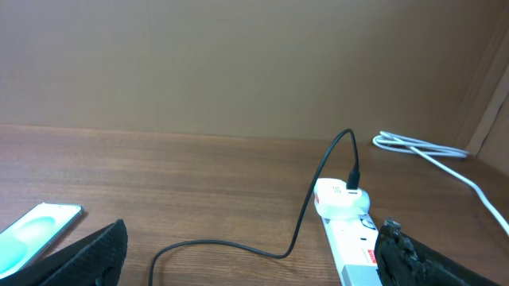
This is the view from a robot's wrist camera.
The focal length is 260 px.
* **fingertip approach distance the phone:** 7 in
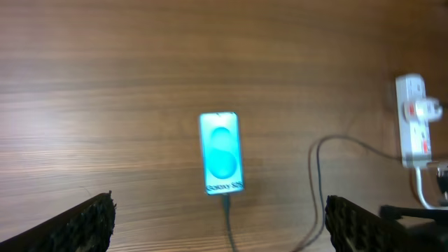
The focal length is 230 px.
* **fingertip approach distance the phone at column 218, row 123:** 12 in
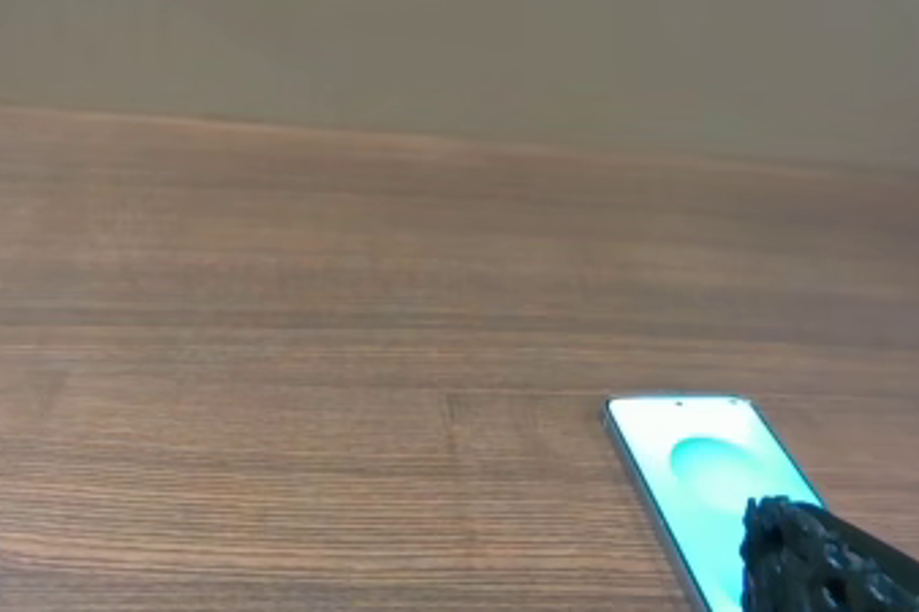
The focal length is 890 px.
* **fingertip approach distance the phone:** 8 in
